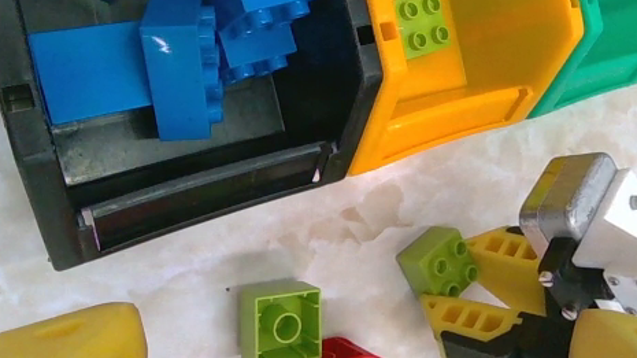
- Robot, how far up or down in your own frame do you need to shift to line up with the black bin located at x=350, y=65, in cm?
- 0.7 cm up.
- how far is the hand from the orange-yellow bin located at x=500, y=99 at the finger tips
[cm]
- 20.8 cm.
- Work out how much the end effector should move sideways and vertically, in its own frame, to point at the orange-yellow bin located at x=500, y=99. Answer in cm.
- 7.4 cm to the right and 3.3 cm down.
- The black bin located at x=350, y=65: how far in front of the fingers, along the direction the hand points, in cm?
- 12.5 cm.
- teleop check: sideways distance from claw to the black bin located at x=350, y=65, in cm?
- 0.3 cm to the left.
